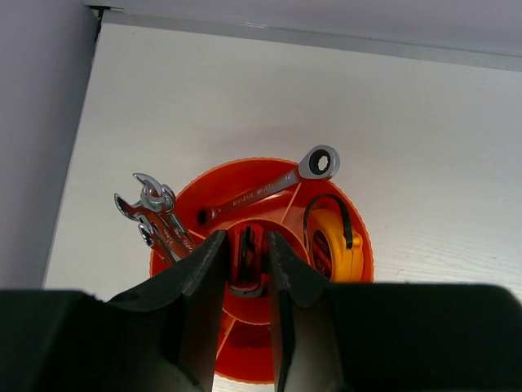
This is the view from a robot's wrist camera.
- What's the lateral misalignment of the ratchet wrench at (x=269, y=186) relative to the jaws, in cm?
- 1.3 cm to the right
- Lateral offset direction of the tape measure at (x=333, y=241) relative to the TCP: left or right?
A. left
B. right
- B. right
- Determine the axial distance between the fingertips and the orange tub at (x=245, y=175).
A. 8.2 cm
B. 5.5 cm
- A. 8.2 cm
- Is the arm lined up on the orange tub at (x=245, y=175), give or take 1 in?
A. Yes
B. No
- B. No
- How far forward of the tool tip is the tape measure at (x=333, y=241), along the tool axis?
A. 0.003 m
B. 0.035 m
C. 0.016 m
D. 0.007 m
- B. 0.035 m
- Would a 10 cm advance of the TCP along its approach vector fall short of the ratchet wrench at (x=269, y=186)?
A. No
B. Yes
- A. No
